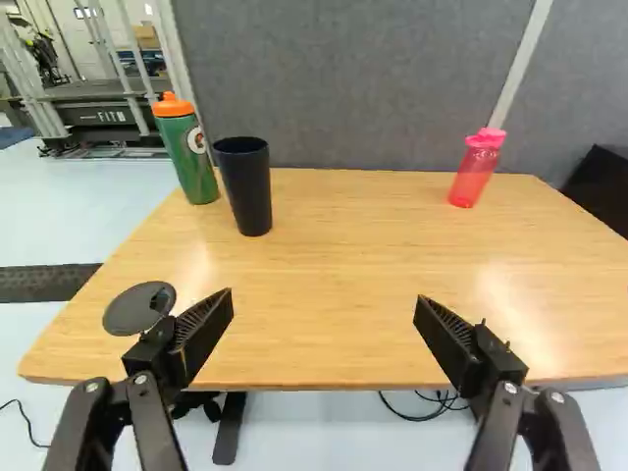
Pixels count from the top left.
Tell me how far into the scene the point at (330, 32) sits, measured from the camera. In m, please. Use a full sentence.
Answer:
The point at (330, 32) lies at roughly 0.546 m from the camera.
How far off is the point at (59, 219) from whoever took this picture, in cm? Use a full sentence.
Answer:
The point at (59, 219) appears at a camera distance of 167.8 cm.
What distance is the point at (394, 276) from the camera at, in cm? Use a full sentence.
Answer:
From the viewpoint of this photo, the point at (394, 276) is 40.7 cm away.
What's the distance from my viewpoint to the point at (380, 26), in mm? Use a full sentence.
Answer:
The range from the camera to the point at (380, 26) is 538 mm.
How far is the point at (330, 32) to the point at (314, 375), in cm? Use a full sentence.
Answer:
The Euclidean distance from the point at (330, 32) to the point at (314, 375) measures 71.2 cm.
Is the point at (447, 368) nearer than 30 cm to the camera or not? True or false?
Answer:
True
